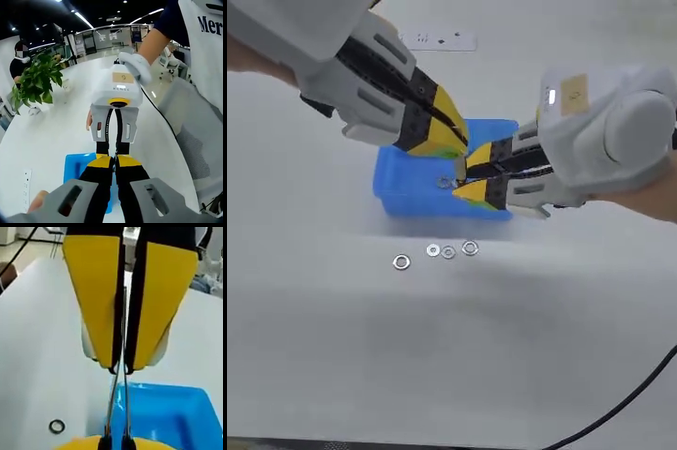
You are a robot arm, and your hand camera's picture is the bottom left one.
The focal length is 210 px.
The lone washer located at (57,426) appears at a camera distance of 21cm.
The range from the camera to pixel (114,353) is 7cm.
Of pixel (99,317) and pixel (53,386), the camera is closer to pixel (99,317).
From the lone washer located at (57,426) to pixel (53,386) it is 6cm.
In camera coordinates, pixel (139,378) has a depth of 31cm.
Of pixel (193,392) and pixel (132,326), the one farther from the camera is pixel (193,392).
